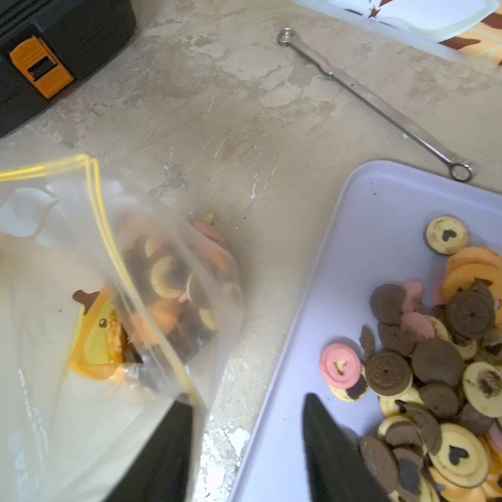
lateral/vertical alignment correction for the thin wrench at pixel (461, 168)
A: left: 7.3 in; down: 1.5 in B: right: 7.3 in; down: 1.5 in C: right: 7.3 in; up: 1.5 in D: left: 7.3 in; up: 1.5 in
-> C
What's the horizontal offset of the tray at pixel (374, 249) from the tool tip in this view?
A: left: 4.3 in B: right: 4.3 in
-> B
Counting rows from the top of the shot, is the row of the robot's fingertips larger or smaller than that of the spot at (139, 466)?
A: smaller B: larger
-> A
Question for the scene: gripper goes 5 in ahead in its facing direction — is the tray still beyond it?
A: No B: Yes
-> B
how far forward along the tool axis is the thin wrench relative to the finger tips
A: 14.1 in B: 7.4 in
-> B
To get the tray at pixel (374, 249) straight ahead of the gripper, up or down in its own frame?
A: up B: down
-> B
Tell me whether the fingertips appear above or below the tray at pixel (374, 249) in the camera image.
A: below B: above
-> A
